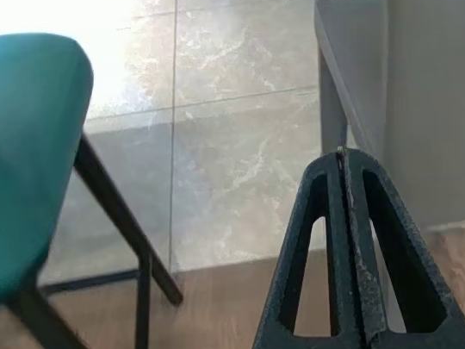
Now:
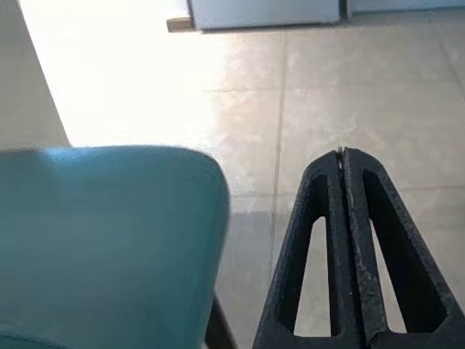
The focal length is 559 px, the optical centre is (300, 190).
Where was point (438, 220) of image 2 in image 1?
[319, 113]
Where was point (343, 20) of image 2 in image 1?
out of view
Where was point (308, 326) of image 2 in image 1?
[208, 210]
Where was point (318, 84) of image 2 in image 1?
[209, 7]
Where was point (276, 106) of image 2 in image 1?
[170, 30]
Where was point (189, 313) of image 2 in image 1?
[58, 138]
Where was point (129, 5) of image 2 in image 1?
out of view
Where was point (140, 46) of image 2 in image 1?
out of view
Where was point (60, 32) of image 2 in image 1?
out of view
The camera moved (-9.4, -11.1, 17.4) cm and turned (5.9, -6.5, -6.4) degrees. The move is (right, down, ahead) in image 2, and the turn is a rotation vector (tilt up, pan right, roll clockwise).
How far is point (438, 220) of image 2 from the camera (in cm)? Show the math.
Match in image 1: (319, 113)
Lens distortion: small
With the camera's turn undone = (319, 113) rotated by (-5.9, 6.5, 6.4) degrees = (388, 177)
Disparity in x = 388 - 438 = -50 px
Pixels from centre = 388 - 300 = 88 px
Depth = (focal length * move right - pixels from centre * move ahead) / disparity = (559 * (-9.4) - 88 * 17.4) / (-50) = (-5254.6 - 1531.2) / (-50) = -6785.8 / (-50) = 135.7 cm
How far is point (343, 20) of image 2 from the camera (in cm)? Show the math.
Match in image 1: out of view, so can't triangulate
Depth ≈ 234.3 cm
